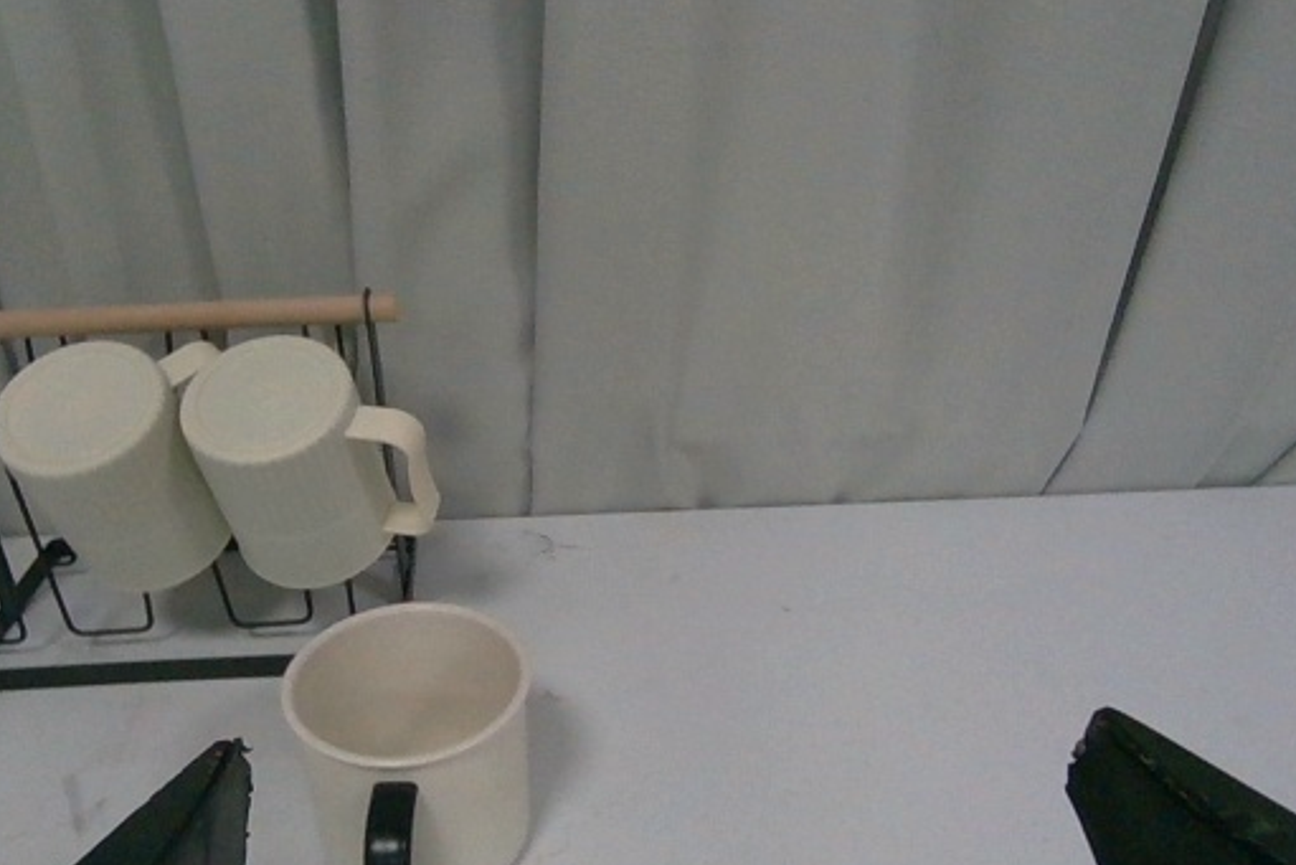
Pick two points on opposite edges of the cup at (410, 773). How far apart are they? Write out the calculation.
True span ≈ 8.3 cm
Opposite edges: (312, 801), (526, 741)
Apparent span = √((526 − 312)² + (801 − 741)²) = 222 px
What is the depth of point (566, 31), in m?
0.462
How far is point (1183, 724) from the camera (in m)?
0.470
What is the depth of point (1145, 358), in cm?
57.4
